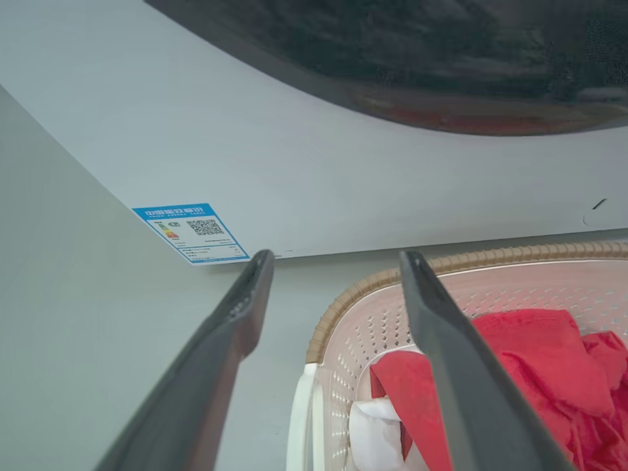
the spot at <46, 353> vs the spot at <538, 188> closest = spot at <538, 188>
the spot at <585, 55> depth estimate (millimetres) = 141
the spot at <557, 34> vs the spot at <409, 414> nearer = spot at <557, 34>
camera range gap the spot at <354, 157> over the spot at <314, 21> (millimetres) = 111
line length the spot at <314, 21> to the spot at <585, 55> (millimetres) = 129
